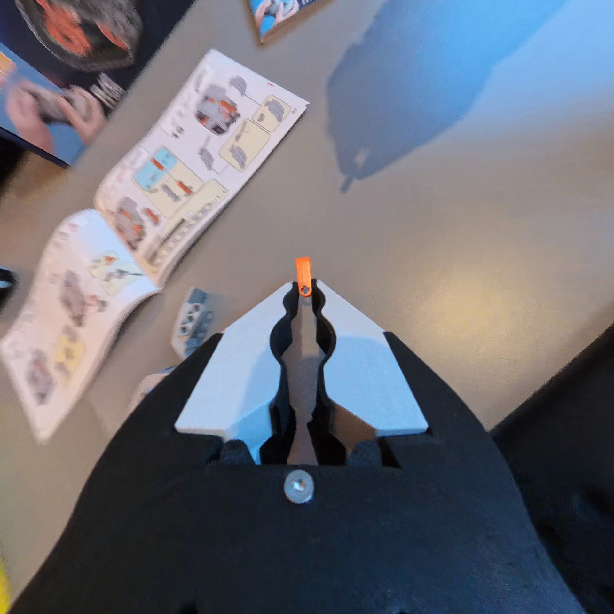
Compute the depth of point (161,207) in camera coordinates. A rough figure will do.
That's 0.22 m.
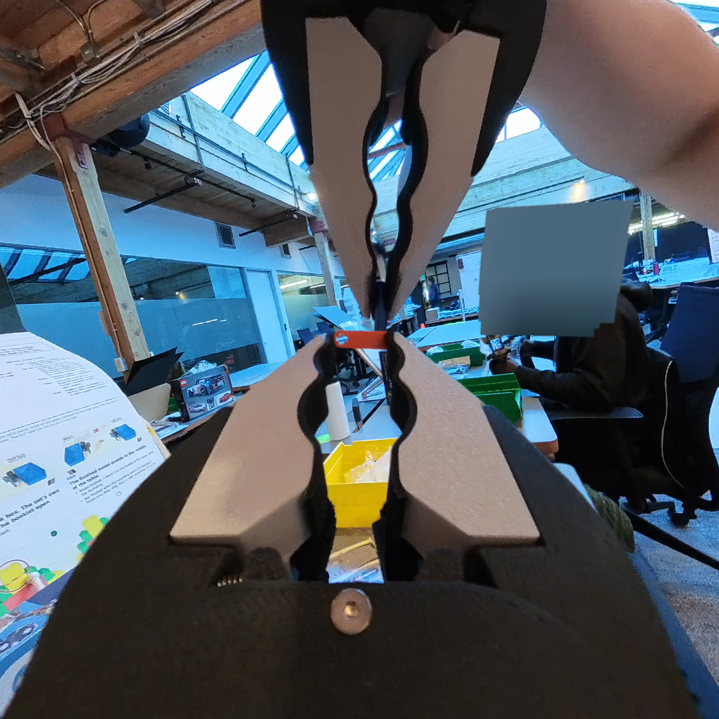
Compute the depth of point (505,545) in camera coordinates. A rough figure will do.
That's 0.06 m.
